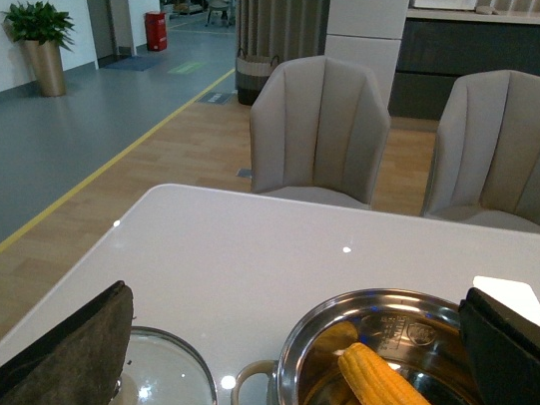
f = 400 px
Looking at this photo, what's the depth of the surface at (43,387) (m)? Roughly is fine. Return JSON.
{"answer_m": 0.06}
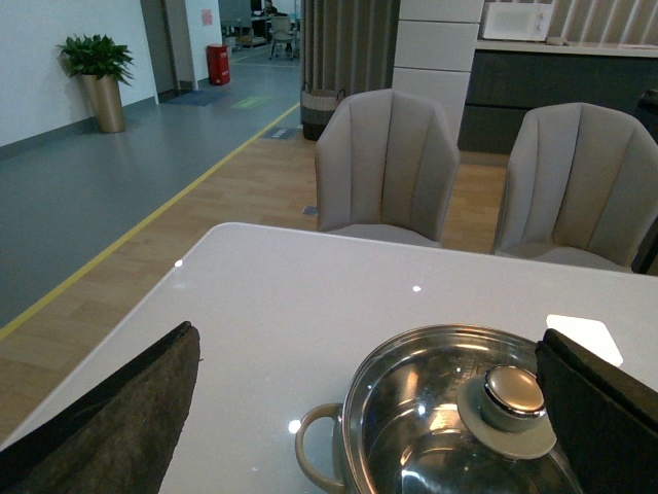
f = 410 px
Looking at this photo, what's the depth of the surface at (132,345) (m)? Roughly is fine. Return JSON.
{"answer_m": 0.58}
